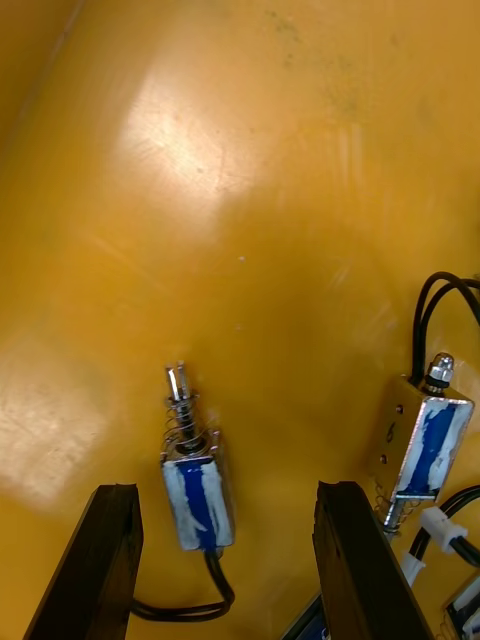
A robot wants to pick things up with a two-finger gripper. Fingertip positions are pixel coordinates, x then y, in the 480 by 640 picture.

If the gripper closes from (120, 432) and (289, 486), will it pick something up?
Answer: Yes

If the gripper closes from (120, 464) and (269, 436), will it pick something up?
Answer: Yes

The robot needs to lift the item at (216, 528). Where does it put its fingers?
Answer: [[129, 460], [260, 439]]

